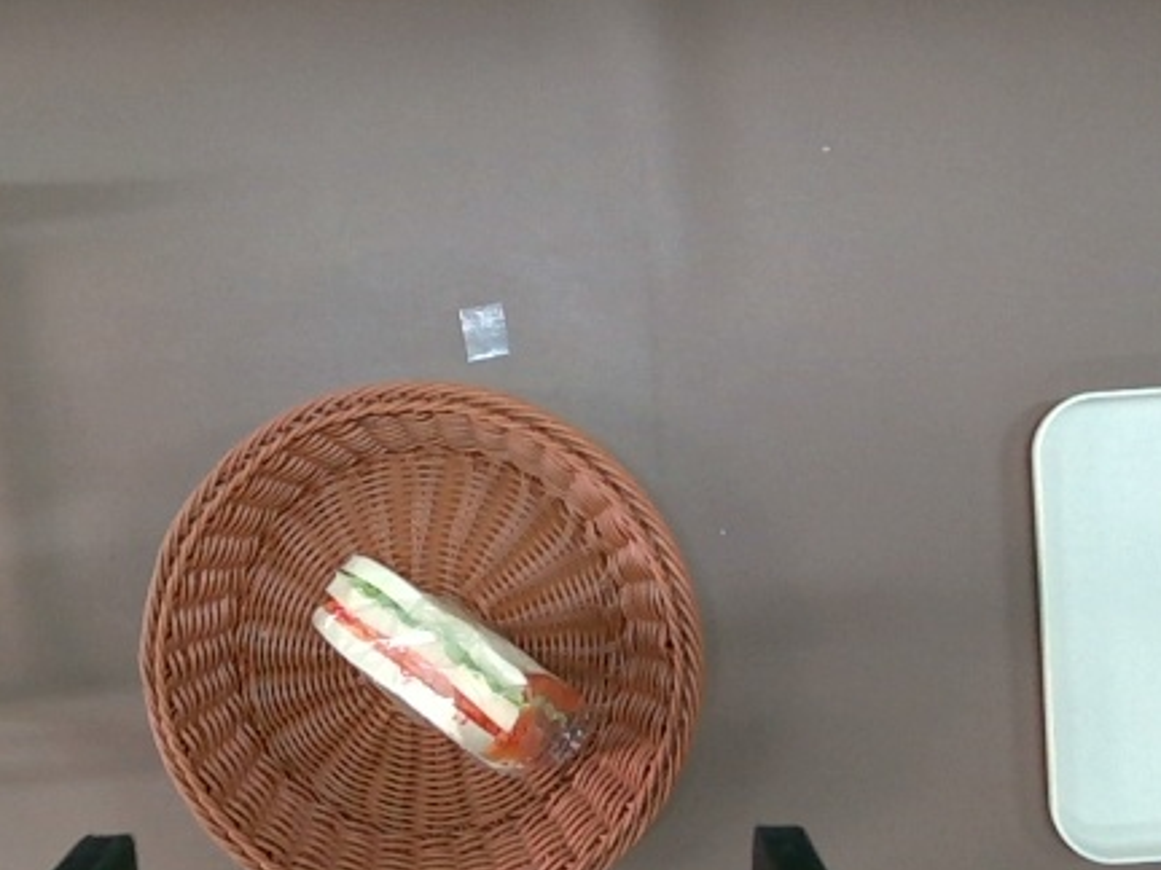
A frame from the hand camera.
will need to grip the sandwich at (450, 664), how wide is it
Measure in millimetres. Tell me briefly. The estimated width of the sandwich at (450, 664) is 54 mm.
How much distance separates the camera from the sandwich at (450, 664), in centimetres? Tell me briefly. Looking through the camera, the sandwich at (450, 664) is about 49.9 cm away.
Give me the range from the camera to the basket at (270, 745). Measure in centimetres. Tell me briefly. The camera is separated from the basket at (270, 745) by 59.5 cm.
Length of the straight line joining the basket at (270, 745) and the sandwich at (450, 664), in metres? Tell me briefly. Straight-line distance, the basket at (270, 745) to the sandwich at (450, 664): 0.159 m.
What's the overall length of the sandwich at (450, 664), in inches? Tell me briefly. The overall length of the sandwich at (450, 664) works out to 6.4 in.
